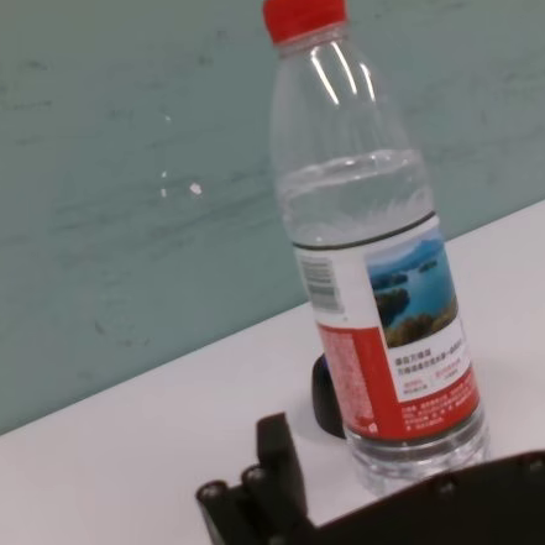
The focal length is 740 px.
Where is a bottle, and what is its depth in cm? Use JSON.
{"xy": [354, 192], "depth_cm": 28.7}
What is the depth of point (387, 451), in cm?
32.0
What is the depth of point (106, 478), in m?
0.432
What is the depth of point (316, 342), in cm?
54.5
